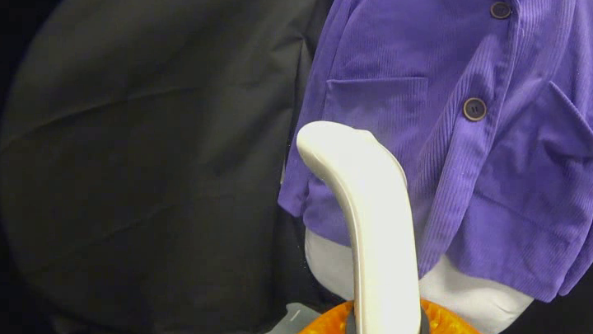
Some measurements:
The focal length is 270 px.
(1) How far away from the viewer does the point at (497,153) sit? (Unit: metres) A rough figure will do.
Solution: 0.18
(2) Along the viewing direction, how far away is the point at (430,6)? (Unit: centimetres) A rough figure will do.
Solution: 21
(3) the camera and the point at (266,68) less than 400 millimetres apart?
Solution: Nope
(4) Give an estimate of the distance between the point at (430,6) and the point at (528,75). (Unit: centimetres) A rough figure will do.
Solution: 13
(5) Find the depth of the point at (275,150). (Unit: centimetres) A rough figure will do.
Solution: 78
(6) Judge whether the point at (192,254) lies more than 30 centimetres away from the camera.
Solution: Yep
